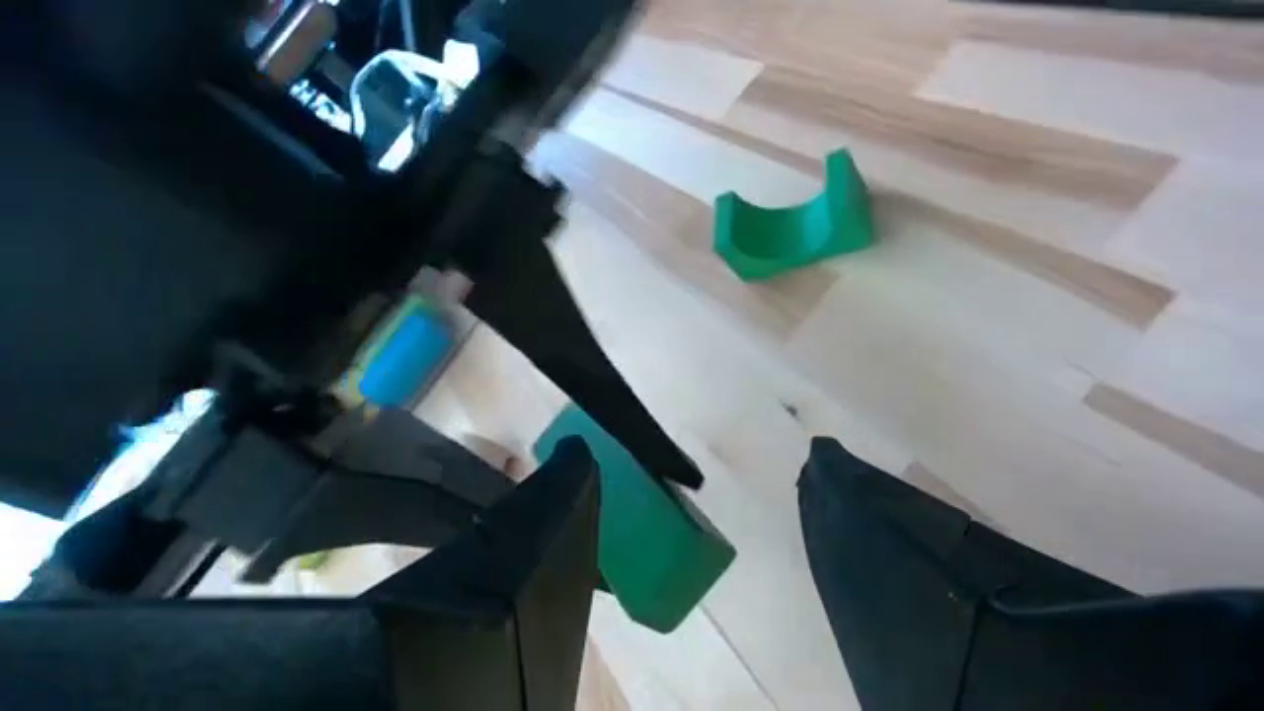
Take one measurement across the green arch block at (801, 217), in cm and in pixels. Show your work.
Real size ≈ 6.4 cm
Endpoints: (717, 250), (866, 193)
Apparent size = √((866 - 717)² + (250 - 193)²) = 160 px
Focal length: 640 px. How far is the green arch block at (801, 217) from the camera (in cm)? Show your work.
Distance from the camera = focal length · real size / apparent size = 640 · 6.4 / 160 = 25.6 cm
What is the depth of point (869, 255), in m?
0.258
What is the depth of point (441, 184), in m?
0.126
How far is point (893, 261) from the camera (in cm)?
25.1
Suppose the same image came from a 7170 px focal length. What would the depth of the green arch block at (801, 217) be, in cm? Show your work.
Distance from the camera = focal length · real size / apparent size = 7170 · 6.4 / 160 = 286.8 cm
